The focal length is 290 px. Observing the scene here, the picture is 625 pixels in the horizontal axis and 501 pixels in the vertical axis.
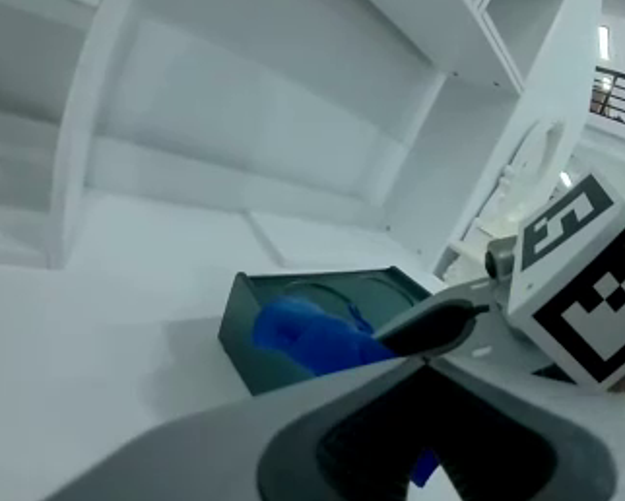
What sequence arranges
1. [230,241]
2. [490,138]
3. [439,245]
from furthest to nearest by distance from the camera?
[439,245]
[490,138]
[230,241]

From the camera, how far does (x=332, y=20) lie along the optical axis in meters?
0.493

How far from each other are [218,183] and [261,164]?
0.101 metres

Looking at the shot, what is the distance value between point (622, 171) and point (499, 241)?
464.3 centimetres

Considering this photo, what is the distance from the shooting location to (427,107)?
71.6 centimetres

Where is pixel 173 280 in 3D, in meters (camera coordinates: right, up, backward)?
(-0.166, -0.037, -0.364)

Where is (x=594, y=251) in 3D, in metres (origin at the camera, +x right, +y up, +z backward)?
(0.096, -0.004, -0.071)

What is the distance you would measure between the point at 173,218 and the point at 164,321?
232 millimetres

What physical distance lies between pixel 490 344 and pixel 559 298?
56 mm

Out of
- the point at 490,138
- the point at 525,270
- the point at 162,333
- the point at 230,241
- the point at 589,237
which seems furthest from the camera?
the point at 490,138

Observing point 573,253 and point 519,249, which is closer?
point 573,253

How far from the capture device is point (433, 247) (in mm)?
703

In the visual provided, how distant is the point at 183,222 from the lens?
1.615ft

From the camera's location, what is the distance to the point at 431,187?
0.706 meters

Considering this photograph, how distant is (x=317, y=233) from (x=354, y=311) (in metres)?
0.343

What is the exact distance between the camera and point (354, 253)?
24.35 inches

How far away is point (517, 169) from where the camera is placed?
1101mm

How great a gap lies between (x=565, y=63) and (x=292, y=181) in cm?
148.9

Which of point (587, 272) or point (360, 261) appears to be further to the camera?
point (360, 261)

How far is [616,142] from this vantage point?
7.016 ft

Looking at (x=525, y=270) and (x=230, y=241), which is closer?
(x=525, y=270)

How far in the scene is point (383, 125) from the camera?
69.3cm

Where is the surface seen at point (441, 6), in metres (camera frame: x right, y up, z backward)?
(0.185, 0.411, -0.357)
